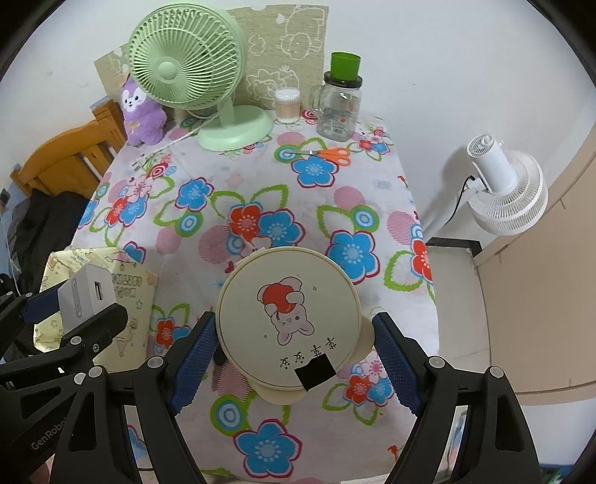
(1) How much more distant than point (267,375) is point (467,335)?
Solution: 33.2 inches
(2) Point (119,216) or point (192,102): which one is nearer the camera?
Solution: Point (192,102)
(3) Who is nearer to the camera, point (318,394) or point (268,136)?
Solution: Point (318,394)
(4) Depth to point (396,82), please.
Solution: 15.8 inches
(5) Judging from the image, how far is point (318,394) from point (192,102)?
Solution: 18.6 inches
